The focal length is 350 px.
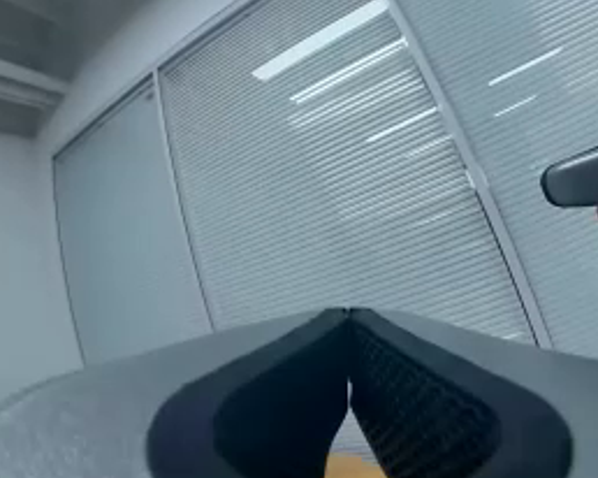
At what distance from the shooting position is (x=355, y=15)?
3.484ft

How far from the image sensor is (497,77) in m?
0.872

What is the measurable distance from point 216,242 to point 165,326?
1.640ft

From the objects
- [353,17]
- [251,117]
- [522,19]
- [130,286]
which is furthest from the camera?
[130,286]

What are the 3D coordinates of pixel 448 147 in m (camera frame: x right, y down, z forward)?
(0.452, -0.264, 0.969)

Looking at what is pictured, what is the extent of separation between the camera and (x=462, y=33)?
0.898 m

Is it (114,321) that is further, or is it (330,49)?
(114,321)

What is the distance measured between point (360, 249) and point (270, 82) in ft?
2.358

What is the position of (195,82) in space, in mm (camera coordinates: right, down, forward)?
(-482, -678, 1447)

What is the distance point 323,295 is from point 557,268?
73.8cm

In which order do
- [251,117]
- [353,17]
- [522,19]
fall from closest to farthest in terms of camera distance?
[522,19], [353,17], [251,117]

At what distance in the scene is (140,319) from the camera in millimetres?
1692

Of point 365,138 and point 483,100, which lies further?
point 365,138

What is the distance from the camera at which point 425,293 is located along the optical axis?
1.050 m

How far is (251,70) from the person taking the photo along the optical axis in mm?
1297

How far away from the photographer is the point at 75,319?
6.636 feet

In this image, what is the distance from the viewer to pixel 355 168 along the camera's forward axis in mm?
1121

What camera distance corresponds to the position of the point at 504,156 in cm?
89.8

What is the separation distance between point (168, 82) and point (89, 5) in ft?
4.034

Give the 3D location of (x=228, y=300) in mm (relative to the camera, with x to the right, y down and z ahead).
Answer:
(-275, 244, 1413)

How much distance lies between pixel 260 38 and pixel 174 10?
0.613 metres

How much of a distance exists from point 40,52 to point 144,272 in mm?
1986

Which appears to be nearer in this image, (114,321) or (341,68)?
(341,68)
